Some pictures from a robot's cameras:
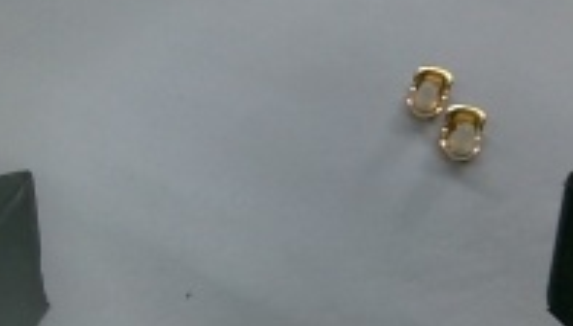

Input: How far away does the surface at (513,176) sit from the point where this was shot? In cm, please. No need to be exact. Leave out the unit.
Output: 15
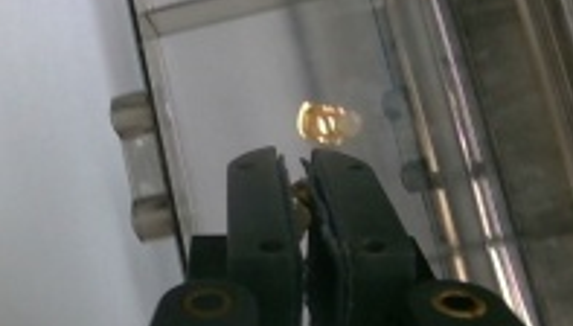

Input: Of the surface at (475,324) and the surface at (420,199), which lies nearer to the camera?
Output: surface at (475,324)
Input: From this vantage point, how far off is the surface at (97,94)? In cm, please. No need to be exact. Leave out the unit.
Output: 23
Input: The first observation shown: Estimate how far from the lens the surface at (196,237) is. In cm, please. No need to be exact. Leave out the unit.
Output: 14
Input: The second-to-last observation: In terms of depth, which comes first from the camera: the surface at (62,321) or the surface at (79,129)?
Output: surface at (62,321)
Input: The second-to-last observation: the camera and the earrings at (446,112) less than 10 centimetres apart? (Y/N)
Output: N.
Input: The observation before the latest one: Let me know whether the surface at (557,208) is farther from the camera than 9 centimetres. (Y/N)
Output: Y.
